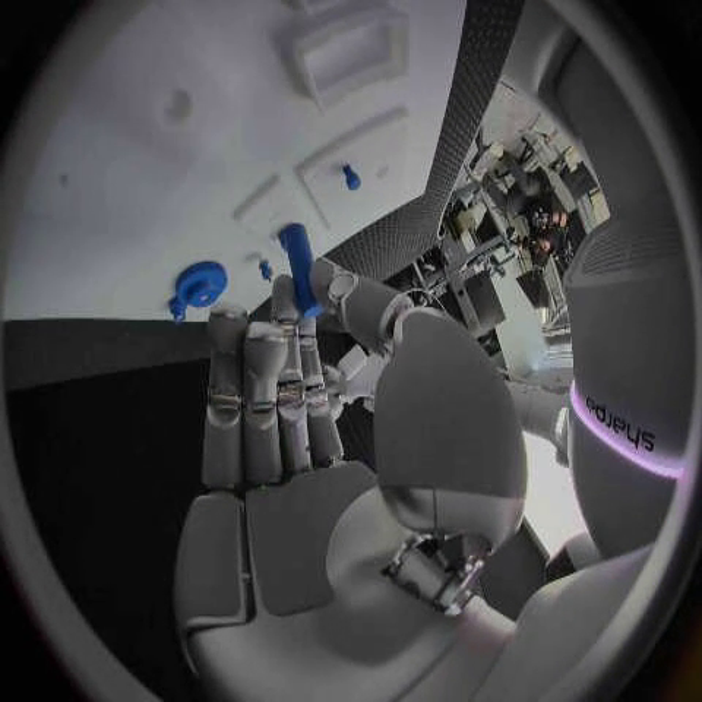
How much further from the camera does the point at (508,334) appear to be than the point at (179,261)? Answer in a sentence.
From the camera, the point at (508,334) is more distant than the point at (179,261) by 2569 mm.
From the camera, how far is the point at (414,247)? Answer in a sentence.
Seen from the camera, the point at (414,247) lies at a depth of 511 mm.
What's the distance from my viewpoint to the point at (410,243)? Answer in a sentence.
From where the picture was taken, the point at (410,243) is about 461 mm away.
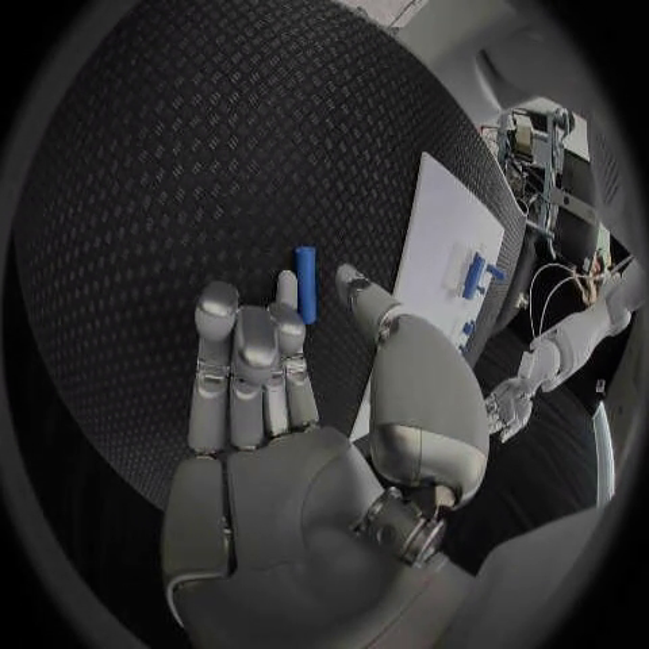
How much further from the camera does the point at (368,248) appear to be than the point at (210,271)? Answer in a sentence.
From the camera, the point at (368,248) is more distant than the point at (210,271) by 48 mm.
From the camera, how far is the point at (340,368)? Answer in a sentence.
Seen from the camera, the point at (340,368) lies at a depth of 213 mm.
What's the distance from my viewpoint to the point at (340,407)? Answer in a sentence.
From where the picture was taken, the point at (340,407) is about 253 mm away.
